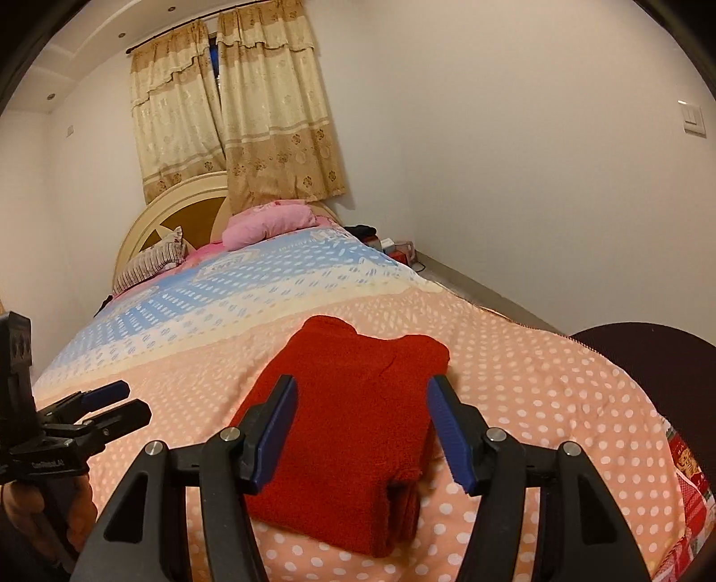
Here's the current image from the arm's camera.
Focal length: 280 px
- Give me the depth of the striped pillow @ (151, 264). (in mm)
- Maybe 1455 millimetres.
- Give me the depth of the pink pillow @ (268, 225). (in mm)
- Maybe 1430 millimetres.
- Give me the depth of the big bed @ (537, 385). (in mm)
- Maybe 258 millimetres.
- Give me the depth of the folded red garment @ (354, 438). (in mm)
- Maybe 204 millimetres.
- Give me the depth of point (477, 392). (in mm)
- Maybe 286 millimetres.
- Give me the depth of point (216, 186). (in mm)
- Maybe 1645 millimetres.
